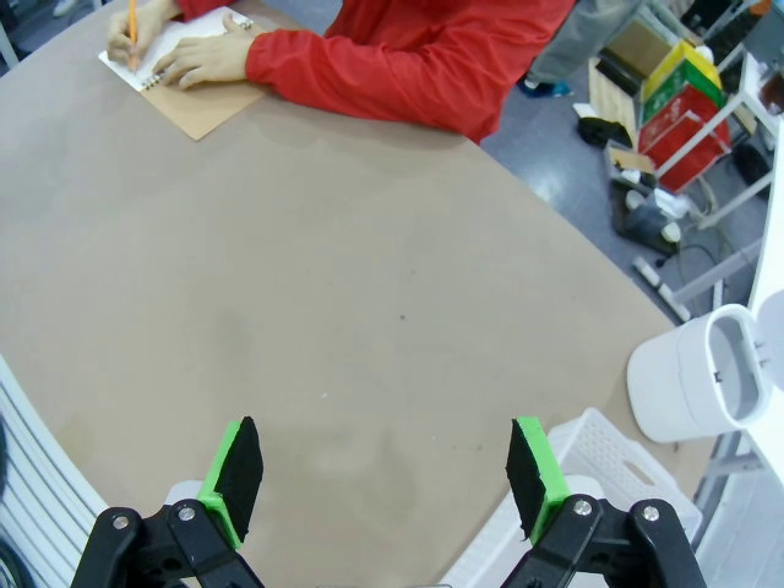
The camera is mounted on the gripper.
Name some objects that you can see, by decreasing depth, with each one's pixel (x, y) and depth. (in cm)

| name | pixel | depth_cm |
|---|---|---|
| cardboard box | [637, 47] | 204.5 |
| yellow box | [682, 50] | 186.5 |
| cardboard box | [621, 158] | 180.9 |
| green box | [686, 72] | 172.4 |
| red box | [689, 110] | 161.4 |
| spiral notebook | [197, 110] | 49.2 |
| white plastic basket | [589, 445] | 41.1 |
| white plastic trash bin | [711, 375] | 35.0 |

